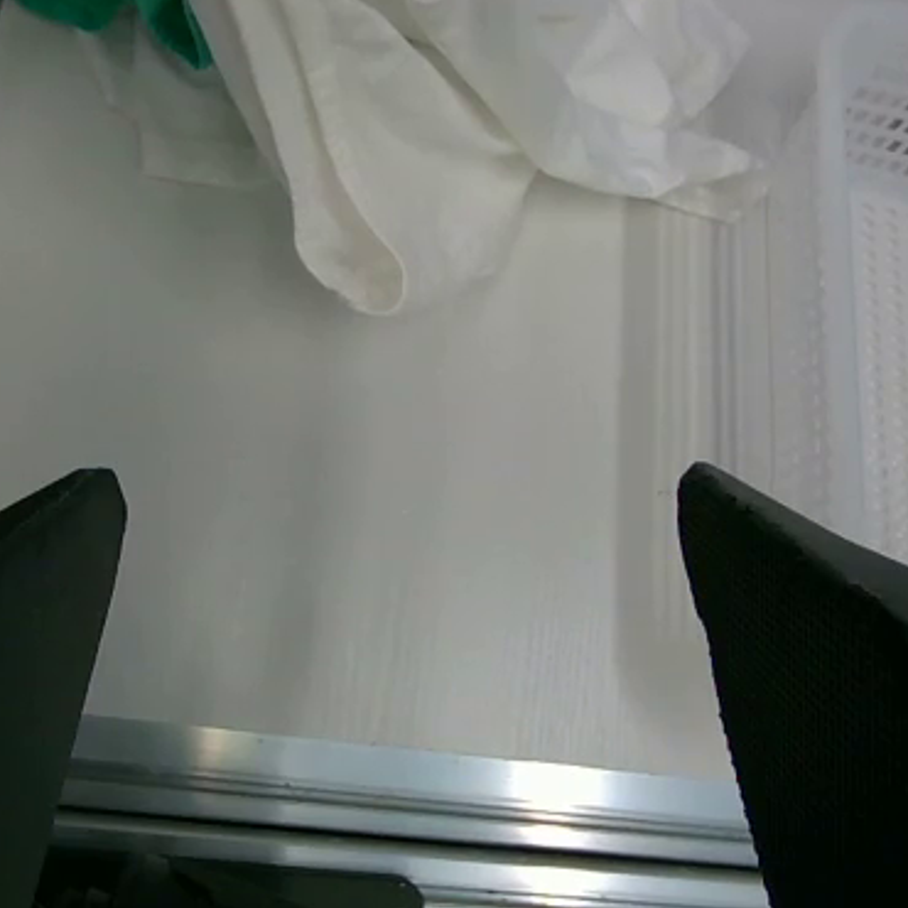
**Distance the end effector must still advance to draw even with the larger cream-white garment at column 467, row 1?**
0.236 m

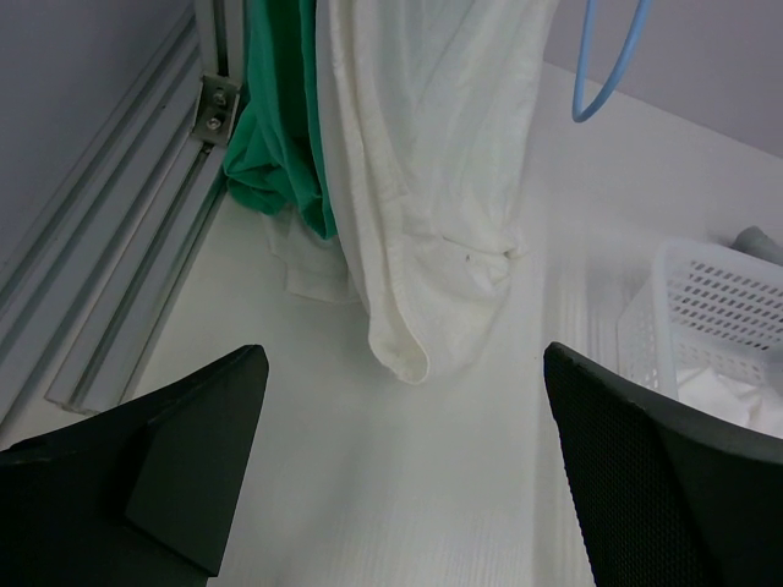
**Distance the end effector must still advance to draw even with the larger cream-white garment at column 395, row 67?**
0.130 m

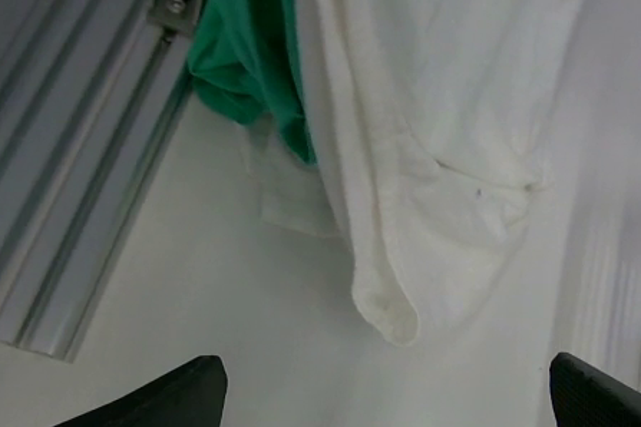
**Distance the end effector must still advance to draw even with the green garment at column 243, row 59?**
0.175 m

